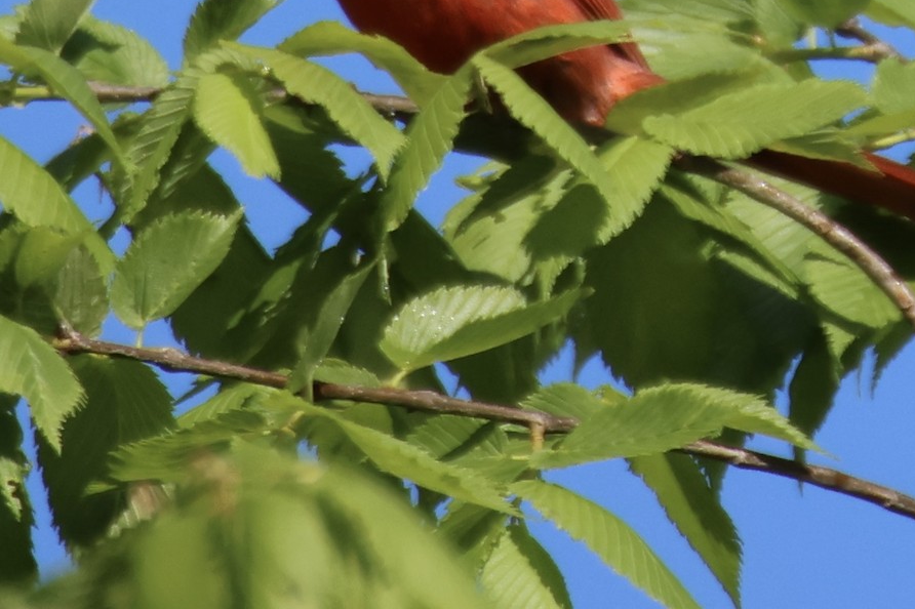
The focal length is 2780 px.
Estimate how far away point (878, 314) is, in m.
0.755
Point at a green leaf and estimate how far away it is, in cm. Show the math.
Pixel: (665, 422)
Opposite edges: (531, 459), (786, 417)
Size in the image = √((786 − 531)² + (459 − 417)²) = 258 px
Actual size ≈ 6.0 cm
Depth = focal length × actual size ÷ size in the image = 2780 × 6.0 ÷ 258 = 64.7 cm
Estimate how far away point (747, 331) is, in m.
0.774
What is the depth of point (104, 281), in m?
0.683
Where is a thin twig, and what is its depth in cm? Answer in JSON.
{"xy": [564, 427], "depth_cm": 66.5}
